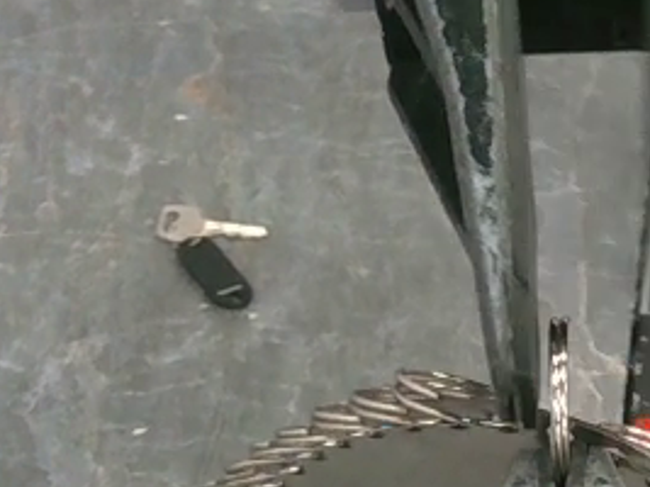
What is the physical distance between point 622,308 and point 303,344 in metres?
0.172

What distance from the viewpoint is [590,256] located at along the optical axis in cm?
57.8

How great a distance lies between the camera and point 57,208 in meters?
0.578

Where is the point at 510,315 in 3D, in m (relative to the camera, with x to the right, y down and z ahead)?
(0.022, 0.009, 0.127)

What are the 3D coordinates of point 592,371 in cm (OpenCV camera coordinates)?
(13.9, 6.6, 53.4)

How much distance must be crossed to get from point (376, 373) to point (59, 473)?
5.85 inches

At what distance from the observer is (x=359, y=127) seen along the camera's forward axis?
622mm

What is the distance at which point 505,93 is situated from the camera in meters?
0.129

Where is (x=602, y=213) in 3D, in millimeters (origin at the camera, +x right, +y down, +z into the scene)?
(160, -19, 596)

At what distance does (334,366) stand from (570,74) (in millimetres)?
259

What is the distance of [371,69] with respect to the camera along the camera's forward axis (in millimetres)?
650

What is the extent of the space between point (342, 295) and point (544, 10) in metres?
0.385

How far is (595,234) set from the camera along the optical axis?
0.587 metres

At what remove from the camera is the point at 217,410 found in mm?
514

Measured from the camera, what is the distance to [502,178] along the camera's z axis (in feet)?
0.422

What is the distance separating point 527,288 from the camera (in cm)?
12.8
